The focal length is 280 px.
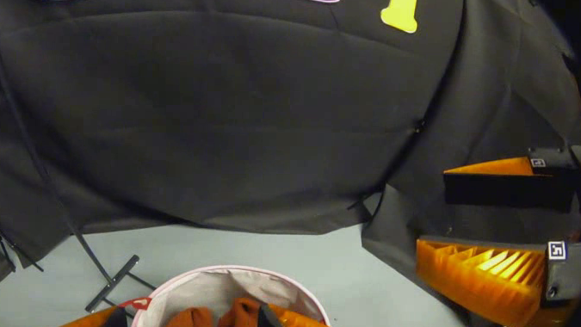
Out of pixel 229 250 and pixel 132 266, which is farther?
pixel 229 250

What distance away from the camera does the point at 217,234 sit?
1.004m

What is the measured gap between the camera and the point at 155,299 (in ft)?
1.256

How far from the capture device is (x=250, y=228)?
1.008m

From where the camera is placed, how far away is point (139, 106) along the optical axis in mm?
593

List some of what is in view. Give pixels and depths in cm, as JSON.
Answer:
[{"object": "hamper", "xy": [194, 293], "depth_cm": 48.3}]

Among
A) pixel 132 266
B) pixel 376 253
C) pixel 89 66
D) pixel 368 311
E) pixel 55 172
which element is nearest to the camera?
pixel 89 66

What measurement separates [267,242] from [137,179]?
0.568 meters

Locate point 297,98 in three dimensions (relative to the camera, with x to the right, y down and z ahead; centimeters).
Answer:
(2.7, -19.6, 73.0)

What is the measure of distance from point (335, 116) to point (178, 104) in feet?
1.458

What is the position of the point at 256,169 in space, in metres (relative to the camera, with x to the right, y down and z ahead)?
(-0.107, 0.020, 0.856)

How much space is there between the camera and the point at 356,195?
113.2cm

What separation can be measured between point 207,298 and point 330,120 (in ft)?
2.066

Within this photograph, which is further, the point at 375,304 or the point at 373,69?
the point at 375,304

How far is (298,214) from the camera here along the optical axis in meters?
1.085

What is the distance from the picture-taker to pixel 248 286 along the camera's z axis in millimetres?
499

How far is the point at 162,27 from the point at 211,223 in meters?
0.763

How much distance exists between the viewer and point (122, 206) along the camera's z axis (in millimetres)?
835
